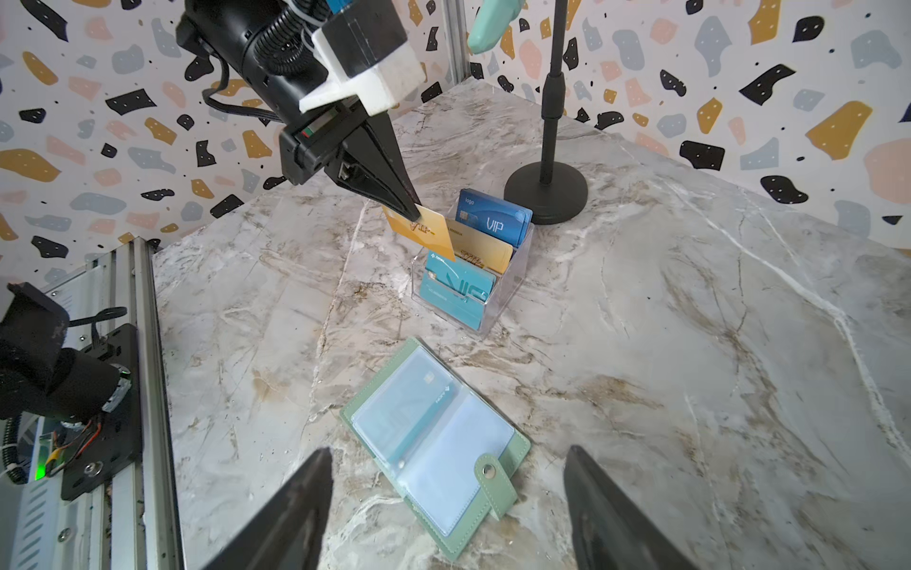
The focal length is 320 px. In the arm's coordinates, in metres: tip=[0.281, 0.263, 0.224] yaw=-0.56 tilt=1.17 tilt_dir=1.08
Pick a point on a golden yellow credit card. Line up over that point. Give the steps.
Golden yellow credit card: at (478, 248)
Where the gripper would land: (487, 529)
Offset right in the image ≈ 0.015 m (as if seen from straight overhead; perspective puts the point's pixel left of the landing spot)
Offset up in the image ≈ 0.230 m
Image right, in the arm's axes = (cos(yaw), sin(yaw)) = (cos(-0.56), sin(-0.56)) = (0.847, -0.531)
Image up, in the arm's axes = (-sin(yaw), cos(yaw)) = (0.531, 0.847)
Move = offset right × image right + offset up × image up = 0.015 × (0.847, -0.531) + 0.230 × (0.531, 0.847) = (0.135, 0.187) m
Goal = tip + move = (0.281, 0.263) + (0.135, 0.187) = (0.416, 0.450) m
Length of the move = √(0.135² + 0.187²) = 0.231 m
Lined up before the move (within 0.02 m)? 0.231 ≥ 0.02, so no
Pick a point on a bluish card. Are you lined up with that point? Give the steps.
Bluish card: at (495, 216)
Where the gripper would land: (487, 529)
Offset right in the image ≈ 0.036 m
Offset up in the image ≈ 0.260 m
Image right, in the arm's axes = (cos(yaw), sin(yaw)) = (cos(-0.56), sin(-0.56)) = (0.847, -0.531)
Image up, in the arm's axes = (-sin(yaw), cos(yaw)) = (0.531, 0.847)
Move = offset right × image right + offset up × image up = 0.036 × (0.847, -0.531) + 0.260 × (0.531, 0.847) = (0.169, 0.201) m
Goal = tip + move = (0.281, 0.263) + (0.169, 0.201) = (0.450, 0.464) m
Length of the move = √(0.169² + 0.201²) = 0.263 m
Lined up (within 0.02 m)? 0.263 ≥ 0.02, so no
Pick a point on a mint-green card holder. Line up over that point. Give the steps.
Mint-green card holder: at (394, 448)
Where the gripper would land: (487, 529)
Offset right in the image ≈ -0.078 m
Offset up in the image ≈ 0.057 m
Image right, in the arm's axes = (cos(yaw), sin(yaw)) = (cos(-0.56), sin(-0.56)) = (0.847, -0.531)
Image up, in the arm's axes = (-sin(yaw), cos(yaw)) = (0.531, 0.847)
Move = offset right × image right + offset up × image up = -0.078 × (0.847, -0.531) + 0.057 × (0.531, 0.847) = (-0.036, 0.090) m
Goal = tip + move = (0.281, 0.263) + (-0.036, 0.090) = (0.245, 0.353) m
Length of the move = √((-0.036)² + 0.090²) = 0.097 m
Lined up before the move (within 0.02 m)? 0.097 ≥ 0.02, so no
